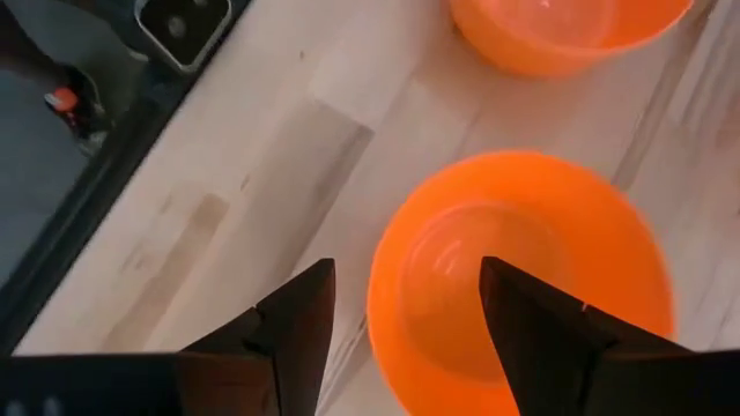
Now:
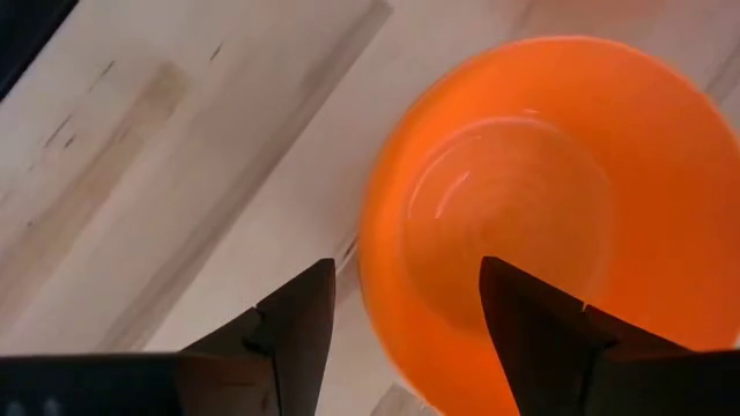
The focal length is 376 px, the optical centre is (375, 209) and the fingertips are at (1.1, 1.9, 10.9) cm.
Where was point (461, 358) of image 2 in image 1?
[463, 401]
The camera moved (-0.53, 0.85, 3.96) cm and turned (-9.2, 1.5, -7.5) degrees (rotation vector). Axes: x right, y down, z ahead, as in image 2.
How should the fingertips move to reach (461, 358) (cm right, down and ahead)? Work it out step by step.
In image 1: (463, 401)
Lens distortion: small
With the camera's turn undone = (463, 401) rotated by (9.2, -1.5, 7.5) degrees = (427, 338)
Parallax in x = 427 − 461 = -34 px
Pixels from centre = 427 − 375 = 52 px
Depth = (focal length × move right − pixels from centre × move ahead) / parallax = (376 × (-0.53) − 52 × 3.96) / (-34) = (-199.28 − 205.92) / (-34) = -405.2 / (-34) = 11.9 cm
Right of the camera = (x − centre x) × depth / focal length = (461 − 375) × 11.9 / 376 = 2.7 cm
Down from the camera = (y − centre y) × depth / focal length = (358 − 209) × 11.9 / 376 = 4.7 cm
Offset = (right, down, depth) − fingertips = (2.7, 4.7, 11.9) − (1.1, 1.9, 10.9) = (1.6, 2.8, 1.0) cm
Is that point where the fingertips would close? no
